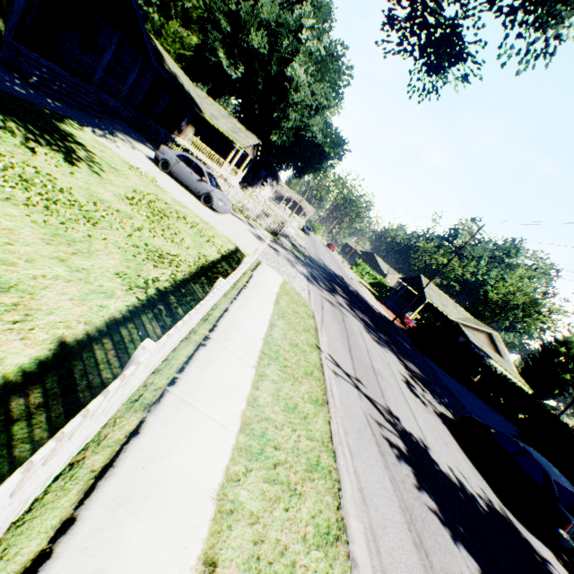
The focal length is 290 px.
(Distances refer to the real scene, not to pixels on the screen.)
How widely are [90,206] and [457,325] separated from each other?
41877 millimetres

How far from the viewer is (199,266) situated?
8.23 metres

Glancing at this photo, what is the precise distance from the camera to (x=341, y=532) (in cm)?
386

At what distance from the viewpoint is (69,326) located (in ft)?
12.5

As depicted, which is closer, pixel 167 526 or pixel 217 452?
pixel 167 526

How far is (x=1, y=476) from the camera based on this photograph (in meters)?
2.27

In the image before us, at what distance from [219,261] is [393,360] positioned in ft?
35.1

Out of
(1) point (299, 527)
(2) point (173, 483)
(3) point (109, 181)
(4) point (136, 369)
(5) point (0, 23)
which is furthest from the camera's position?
(3) point (109, 181)

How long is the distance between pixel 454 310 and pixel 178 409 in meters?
44.5

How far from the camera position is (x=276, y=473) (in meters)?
3.94

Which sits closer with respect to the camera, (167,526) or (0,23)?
(167,526)

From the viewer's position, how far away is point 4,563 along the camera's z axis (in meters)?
1.88

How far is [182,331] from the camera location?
13.0 ft

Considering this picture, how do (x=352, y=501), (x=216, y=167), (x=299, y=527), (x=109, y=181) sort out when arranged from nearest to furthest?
(x=299, y=527) < (x=352, y=501) < (x=109, y=181) < (x=216, y=167)

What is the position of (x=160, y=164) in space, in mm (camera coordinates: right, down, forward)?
(-6936, -6738, 15797)

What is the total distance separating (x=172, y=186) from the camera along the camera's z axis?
47.8 ft

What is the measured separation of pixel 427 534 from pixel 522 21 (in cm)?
2112

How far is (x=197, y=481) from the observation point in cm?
316

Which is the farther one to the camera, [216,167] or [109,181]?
[216,167]

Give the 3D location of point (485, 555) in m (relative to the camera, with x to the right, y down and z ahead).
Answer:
(4.07, 5.51, 5.88)

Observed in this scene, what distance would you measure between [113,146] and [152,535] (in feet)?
50.8

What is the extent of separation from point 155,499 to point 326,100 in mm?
42330

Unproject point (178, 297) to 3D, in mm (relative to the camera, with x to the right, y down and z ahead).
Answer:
(-2363, 224, 6223)
